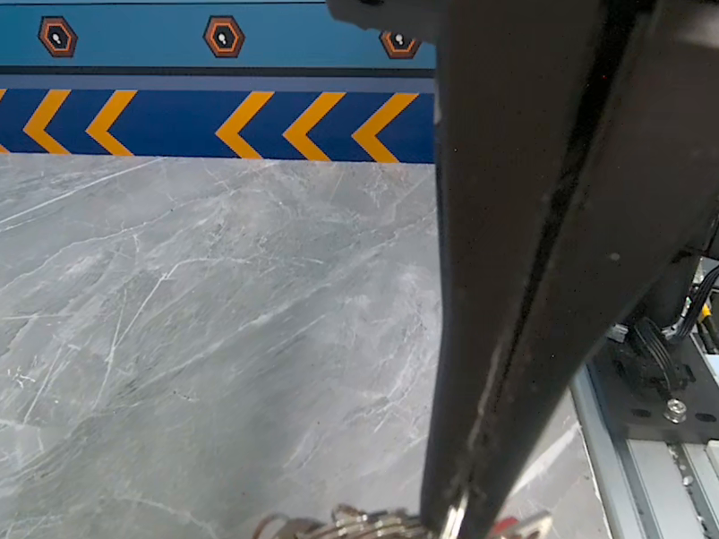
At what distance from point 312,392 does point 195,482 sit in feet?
0.280

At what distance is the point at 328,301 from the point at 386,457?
143mm

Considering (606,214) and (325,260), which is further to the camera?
(325,260)

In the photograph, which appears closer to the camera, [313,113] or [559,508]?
[559,508]

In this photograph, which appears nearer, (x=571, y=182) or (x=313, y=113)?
(x=571, y=182)

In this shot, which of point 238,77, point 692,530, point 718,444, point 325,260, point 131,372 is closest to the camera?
point 692,530

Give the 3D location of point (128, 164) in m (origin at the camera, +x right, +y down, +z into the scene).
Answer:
(-0.251, -0.106, 0.643)

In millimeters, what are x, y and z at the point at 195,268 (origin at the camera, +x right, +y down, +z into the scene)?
(-134, -1, 485)

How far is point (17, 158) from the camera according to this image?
66.3cm

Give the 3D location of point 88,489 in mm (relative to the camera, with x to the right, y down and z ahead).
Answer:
(-144, 109, 316)

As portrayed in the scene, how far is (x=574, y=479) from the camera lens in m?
0.322

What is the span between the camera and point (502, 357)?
0.090 m

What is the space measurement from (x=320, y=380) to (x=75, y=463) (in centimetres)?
14.6

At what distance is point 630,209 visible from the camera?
0.081 m

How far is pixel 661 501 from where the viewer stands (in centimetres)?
31.3

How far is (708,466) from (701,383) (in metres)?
0.054

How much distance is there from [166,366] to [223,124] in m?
0.389

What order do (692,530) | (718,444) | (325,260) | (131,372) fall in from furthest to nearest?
(325,260)
(131,372)
(718,444)
(692,530)

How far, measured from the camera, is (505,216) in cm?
8.4

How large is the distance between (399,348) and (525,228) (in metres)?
0.325

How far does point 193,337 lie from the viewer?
0.416 meters

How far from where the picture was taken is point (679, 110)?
7.7 cm

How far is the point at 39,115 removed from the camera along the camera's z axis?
2.375ft
